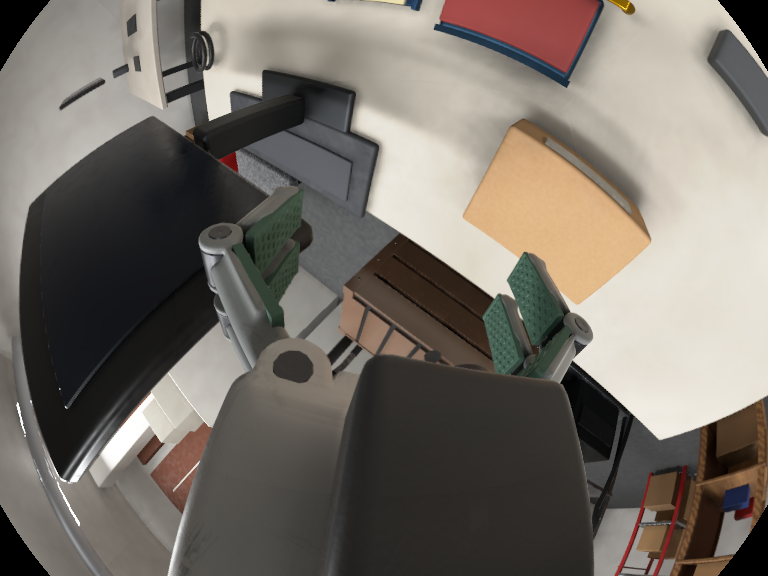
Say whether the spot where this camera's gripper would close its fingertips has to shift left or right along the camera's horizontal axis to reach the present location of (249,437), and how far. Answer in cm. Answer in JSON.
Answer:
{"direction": "left", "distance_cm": 3.4}

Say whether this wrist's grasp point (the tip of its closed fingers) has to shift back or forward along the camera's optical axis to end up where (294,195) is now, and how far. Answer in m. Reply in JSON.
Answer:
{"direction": "back", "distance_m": 0.028}

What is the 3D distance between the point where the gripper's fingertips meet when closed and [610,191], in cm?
24.4

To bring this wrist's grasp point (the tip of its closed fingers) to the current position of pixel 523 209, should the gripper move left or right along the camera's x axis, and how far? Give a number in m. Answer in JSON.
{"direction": "right", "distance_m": 0.146}

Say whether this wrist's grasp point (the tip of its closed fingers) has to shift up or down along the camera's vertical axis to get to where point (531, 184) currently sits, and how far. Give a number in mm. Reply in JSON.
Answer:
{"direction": "up", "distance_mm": 96}

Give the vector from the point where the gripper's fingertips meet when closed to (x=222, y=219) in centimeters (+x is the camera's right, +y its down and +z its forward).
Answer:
(-17.1, -5.3, 8.8)

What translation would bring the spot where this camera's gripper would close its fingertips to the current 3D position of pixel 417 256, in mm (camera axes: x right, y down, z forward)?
(75, -67, 548)

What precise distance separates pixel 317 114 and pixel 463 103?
0.928 feet

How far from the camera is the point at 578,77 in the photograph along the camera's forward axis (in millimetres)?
178

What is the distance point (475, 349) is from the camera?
0.569 meters

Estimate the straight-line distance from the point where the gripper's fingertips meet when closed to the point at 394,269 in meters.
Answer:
0.510

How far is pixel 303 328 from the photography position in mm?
2402

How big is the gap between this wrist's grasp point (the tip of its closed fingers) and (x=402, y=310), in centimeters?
45.7

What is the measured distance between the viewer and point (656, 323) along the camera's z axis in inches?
10.92

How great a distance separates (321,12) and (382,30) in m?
0.139

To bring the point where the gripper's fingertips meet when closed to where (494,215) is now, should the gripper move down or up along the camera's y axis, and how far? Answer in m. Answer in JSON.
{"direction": "up", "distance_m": 0.072}

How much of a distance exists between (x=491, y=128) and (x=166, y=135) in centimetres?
52.7

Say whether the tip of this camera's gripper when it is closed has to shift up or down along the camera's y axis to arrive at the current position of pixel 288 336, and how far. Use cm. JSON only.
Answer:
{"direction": "down", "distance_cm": 2.7}

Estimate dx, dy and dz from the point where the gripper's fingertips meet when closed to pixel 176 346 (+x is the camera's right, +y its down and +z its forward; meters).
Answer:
(-0.177, 0.061, 0.028)

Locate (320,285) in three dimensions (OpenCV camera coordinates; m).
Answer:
(-0.655, -0.026, 2.687)
